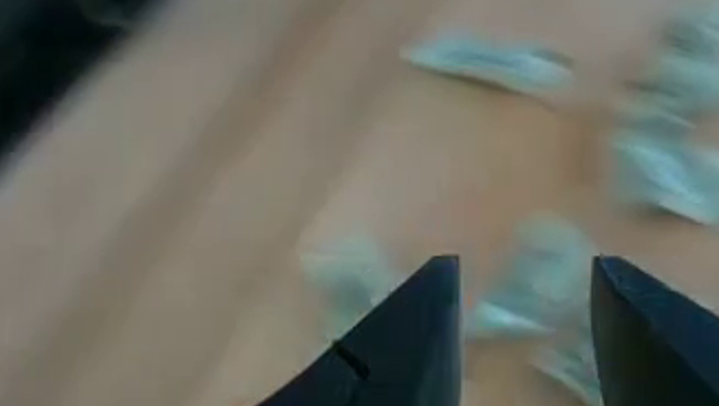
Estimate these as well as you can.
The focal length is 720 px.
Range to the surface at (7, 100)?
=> 62.4 centimetres
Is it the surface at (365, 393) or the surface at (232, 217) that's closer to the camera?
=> The surface at (365, 393)
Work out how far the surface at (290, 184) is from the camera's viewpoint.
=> 28.6 centimetres
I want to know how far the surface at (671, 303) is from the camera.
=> 8.4 centimetres
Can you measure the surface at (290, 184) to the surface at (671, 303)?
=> 21.3 centimetres
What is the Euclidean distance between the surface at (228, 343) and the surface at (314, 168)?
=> 7.5 centimetres
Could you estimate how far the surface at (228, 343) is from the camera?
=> 25.1 centimetres
